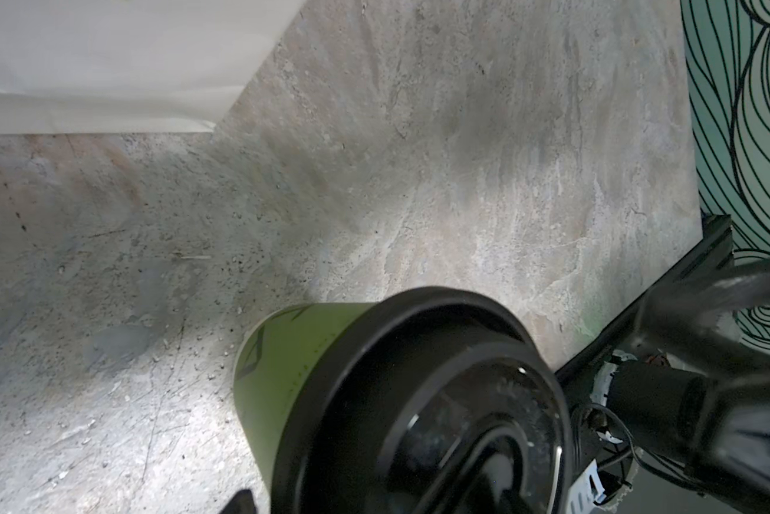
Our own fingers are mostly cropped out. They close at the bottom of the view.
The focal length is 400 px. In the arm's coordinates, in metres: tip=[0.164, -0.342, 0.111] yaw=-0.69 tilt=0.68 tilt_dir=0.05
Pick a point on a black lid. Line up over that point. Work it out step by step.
Black lid: at (428, 423)
Spot straight below the gripper: (363, 512)
Offset right in the picture ≈ 0.008 m
Offset up in the picture ≈ 0.023 m
Picture right, in the arm's axes = (cos(yaw), sin(yaw)) = (cos(-0.69), sin(-0.69)) = (0.771, -0.637)
Picture up, in the arm's axes = (-sin(yaw), cos(yaw)) = (0.637, 0.771)
Move = offset right · picture right + offset up · picture up = 0.008 · (0.771, -0.637) + 0.023 · (0.637, 0.771) = (0.021, 0.013) m
Target = tip + move = (0.164, -0.342) + (0.021, 0.013) = (0.185, -0.329) m
Distance to move = √(0.021² + 0.013²) = 0.025 m
Lined up before moving (within 0.02 m)? 0.025 ≥ 0.02, so no
